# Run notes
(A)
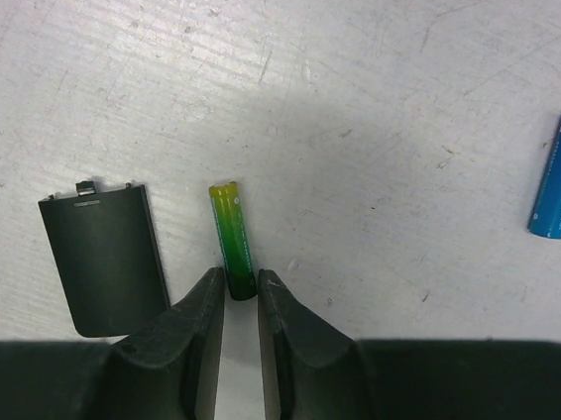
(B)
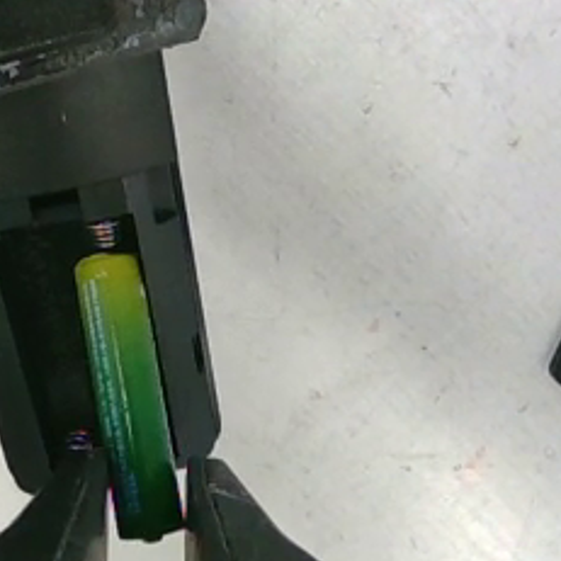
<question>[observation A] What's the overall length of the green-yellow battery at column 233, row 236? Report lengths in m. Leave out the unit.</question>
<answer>0.044</answer>
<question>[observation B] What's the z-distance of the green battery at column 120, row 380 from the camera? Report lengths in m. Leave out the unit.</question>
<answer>0.142</answer>
